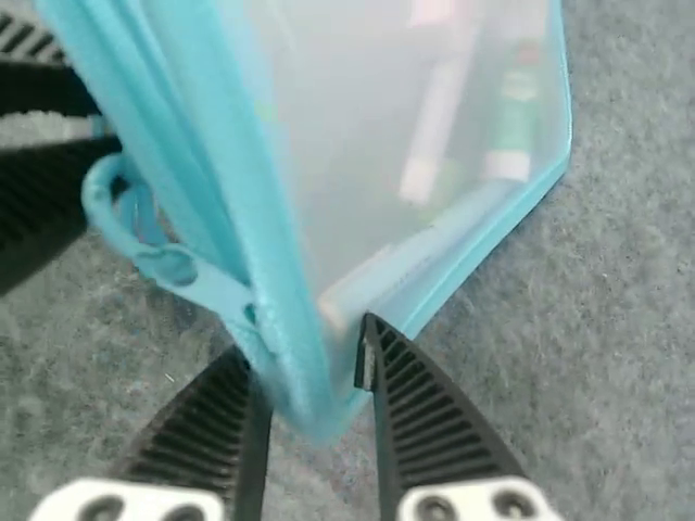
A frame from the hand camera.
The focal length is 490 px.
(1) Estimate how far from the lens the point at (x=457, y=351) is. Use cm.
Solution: 21.3
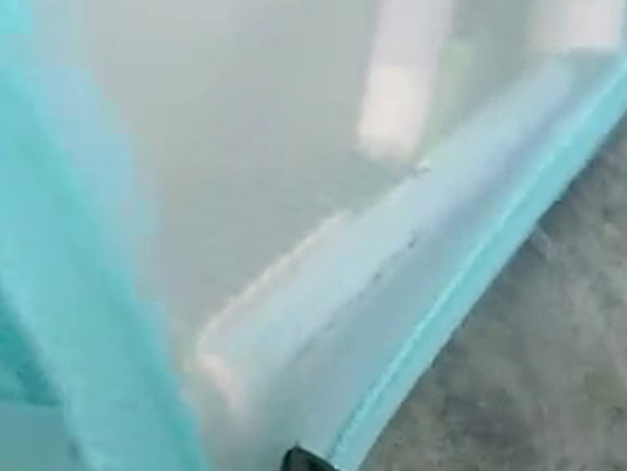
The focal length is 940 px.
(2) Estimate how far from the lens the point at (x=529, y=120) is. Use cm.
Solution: 21.2
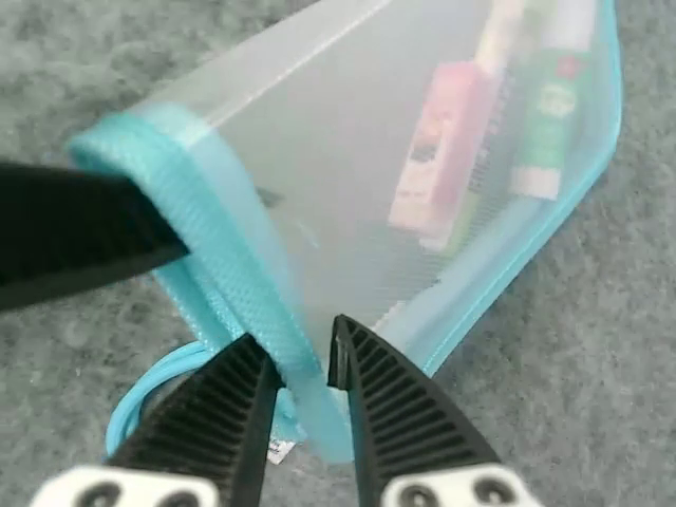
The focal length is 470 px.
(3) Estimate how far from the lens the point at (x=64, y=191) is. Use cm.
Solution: 9.0
